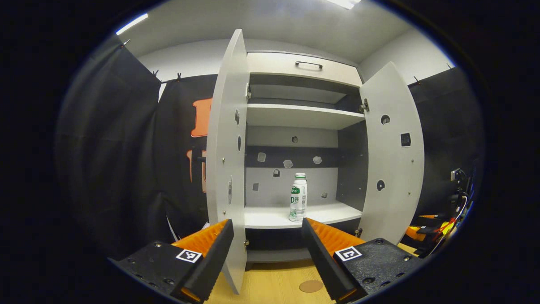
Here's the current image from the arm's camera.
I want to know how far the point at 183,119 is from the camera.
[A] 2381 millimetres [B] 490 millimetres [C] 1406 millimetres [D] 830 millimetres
D
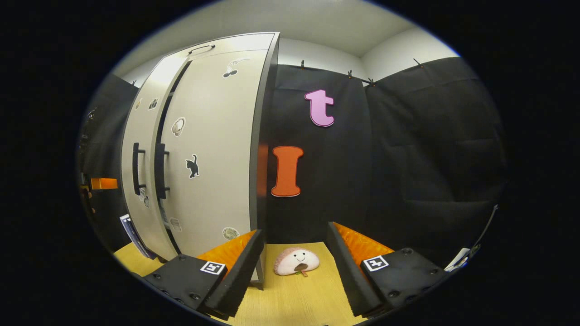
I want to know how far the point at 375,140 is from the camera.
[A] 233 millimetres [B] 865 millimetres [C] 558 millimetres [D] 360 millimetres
B
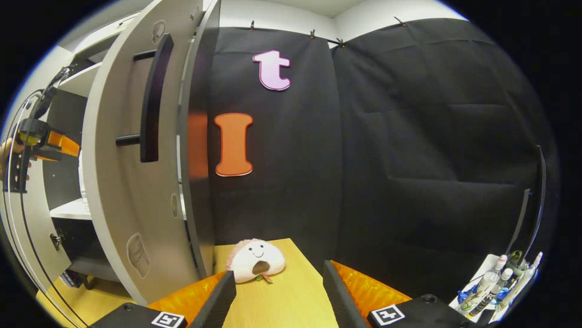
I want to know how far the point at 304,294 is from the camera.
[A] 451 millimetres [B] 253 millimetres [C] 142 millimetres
A
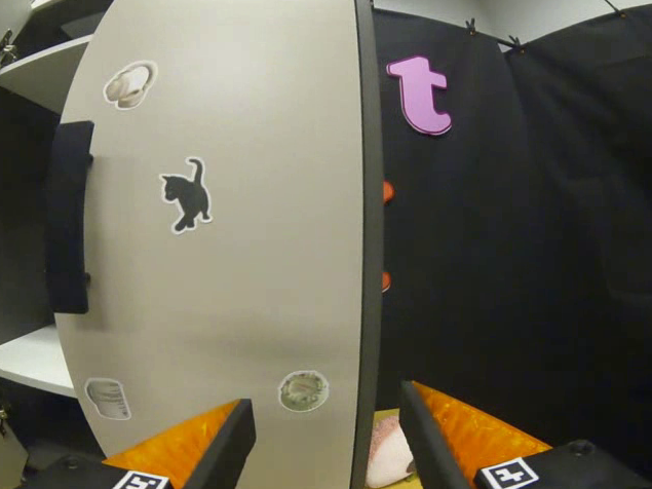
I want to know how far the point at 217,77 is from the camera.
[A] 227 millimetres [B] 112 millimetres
A
